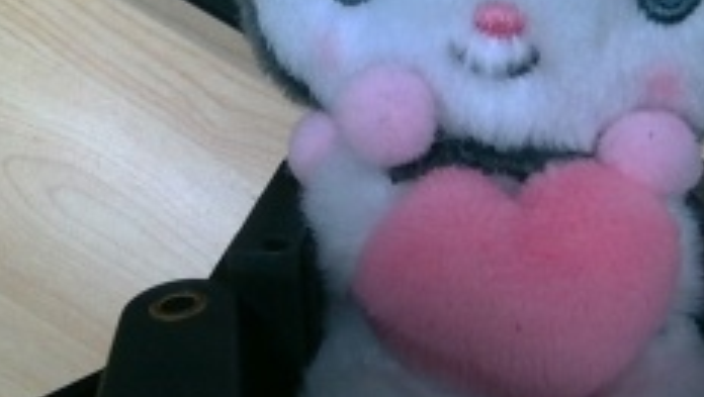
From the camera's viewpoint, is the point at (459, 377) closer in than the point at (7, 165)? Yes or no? yes
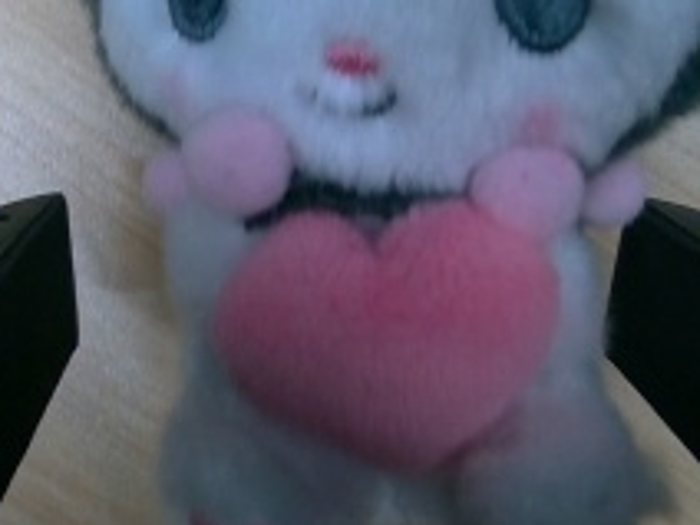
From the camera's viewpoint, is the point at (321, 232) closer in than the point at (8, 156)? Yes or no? yes
